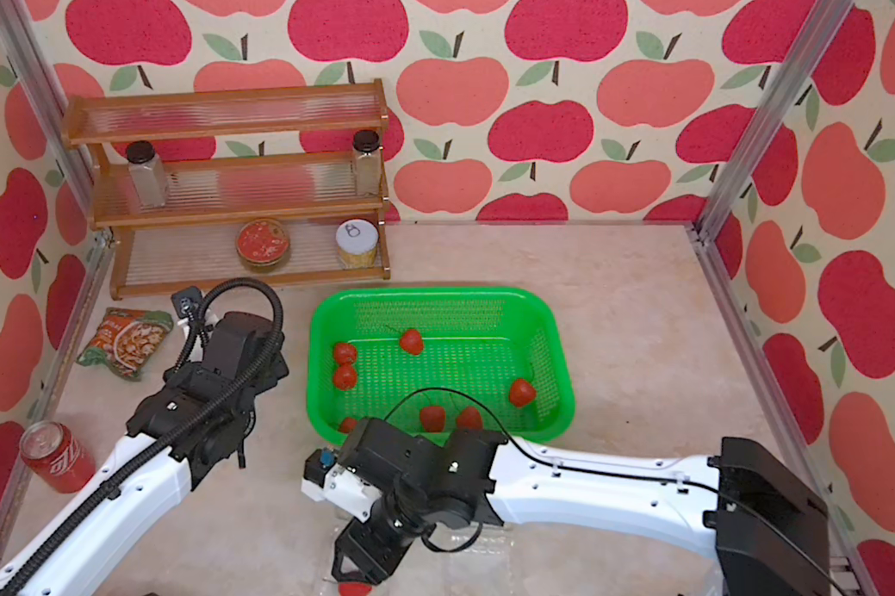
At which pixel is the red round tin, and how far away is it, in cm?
(261, 245), 114.0 cm
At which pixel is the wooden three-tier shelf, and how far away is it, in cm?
(238, 186), 118.4 cm
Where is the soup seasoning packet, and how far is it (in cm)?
(127, 340), 104.2 cm
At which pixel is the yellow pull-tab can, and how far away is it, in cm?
(357, 240), 112.5 cm
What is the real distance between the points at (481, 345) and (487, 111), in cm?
40.5
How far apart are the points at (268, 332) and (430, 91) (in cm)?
61.4
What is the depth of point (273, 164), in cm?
116.5
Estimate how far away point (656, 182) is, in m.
1.198
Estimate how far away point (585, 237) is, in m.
1.229
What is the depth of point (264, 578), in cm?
82.8
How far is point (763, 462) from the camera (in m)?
0.466
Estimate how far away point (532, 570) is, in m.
0.833
